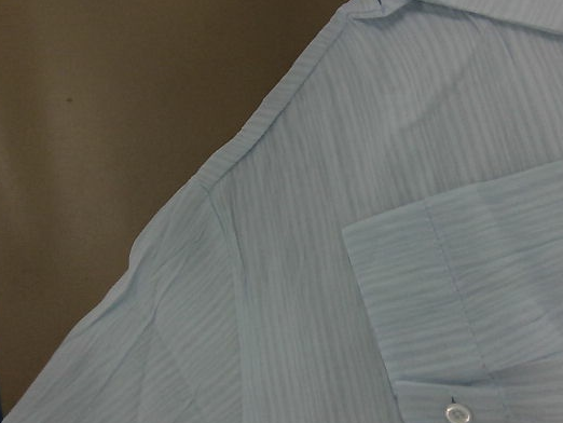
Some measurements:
For the spot at pixel <425, 106> versus the spot at pixel <74, 384>, the deeper object is the spot at pixel <74, 384>.
The photo places the spot at pixel <225, 406> at a depth of 30 cm.
The spot at pixel <167, 68> lies at roughly 34 cm from the camera.
The depth gap between the spot at pixel <383, 314> and the farther spot at pixel <216, 55> is 6 cm.
The distance between the camera and the spot at pixel <374, 341> comes out to 27 cm.
